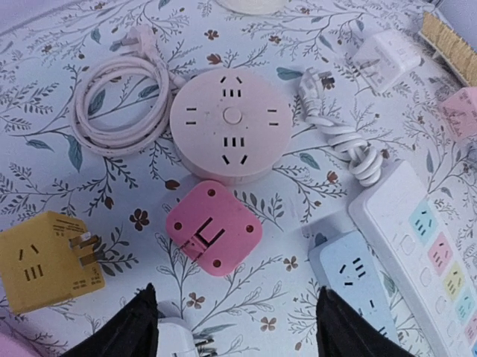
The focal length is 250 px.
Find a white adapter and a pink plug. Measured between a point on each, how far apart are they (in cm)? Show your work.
White adapter: pixel (231, 119), depth ≈ 19.6 cm
Pink plug: pixel (212, 227), depth ≈ 18.6 cm
Difference across the image ≈ 8.4 cm
Depth difference = 19.6 - 18.6 = 1.0 cm
Straight-line distance = √(difference across the image² + depth difference²) = √(8.4² + 1.0²) = 8.5 cm
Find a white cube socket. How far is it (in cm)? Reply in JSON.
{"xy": [386, 56], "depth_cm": 22.1}
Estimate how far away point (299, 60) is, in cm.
26.3
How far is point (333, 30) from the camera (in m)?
0.291
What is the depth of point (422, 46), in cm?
32.2
